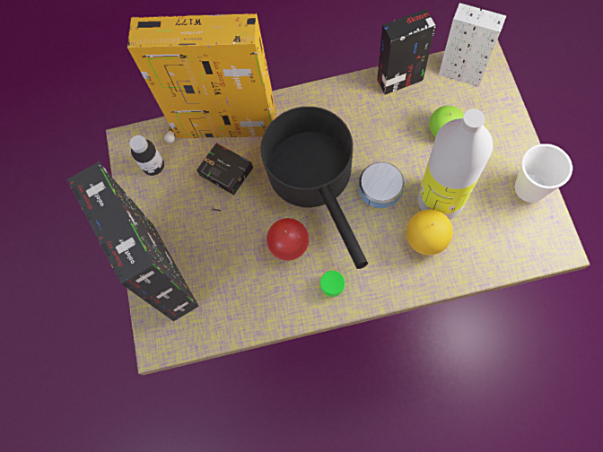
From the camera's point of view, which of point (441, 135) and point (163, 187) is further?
point (163, 187)

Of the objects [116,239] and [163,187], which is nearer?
[116,239]

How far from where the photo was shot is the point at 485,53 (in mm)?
1139

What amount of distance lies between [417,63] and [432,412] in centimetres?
103.7

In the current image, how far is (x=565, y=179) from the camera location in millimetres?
1057

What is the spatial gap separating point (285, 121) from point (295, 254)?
262 millimetres

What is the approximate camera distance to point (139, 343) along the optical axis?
43.69 inches

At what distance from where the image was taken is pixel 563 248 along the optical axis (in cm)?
111.8

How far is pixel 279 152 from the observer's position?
121.5 centimetres

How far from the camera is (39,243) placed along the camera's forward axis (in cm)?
200.4

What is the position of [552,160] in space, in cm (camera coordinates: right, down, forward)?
(45.5, -11.8, 110.8)

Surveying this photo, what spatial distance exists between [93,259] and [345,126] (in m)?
1.172

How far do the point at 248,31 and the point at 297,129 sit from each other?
292 mm

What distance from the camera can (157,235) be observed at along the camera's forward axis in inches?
44.81

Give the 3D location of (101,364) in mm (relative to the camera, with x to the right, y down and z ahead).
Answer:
(-608, 422, 1858)

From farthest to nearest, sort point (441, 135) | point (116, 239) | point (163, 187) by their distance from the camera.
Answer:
1. point (163, 187)
2. point (441, 135)
3. point (116, 239)

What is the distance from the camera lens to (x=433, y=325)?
1.834 meters

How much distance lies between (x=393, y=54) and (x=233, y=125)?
0.331 metres

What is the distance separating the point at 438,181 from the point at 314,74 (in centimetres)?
124.6

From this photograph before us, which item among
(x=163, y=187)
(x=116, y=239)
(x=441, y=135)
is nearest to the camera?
(x=116, y=239)

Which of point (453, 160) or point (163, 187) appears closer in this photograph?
point (453, 160)

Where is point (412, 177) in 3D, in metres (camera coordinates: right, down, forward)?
(0.215, -0.095, 1.184)

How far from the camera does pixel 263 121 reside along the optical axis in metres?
1.175
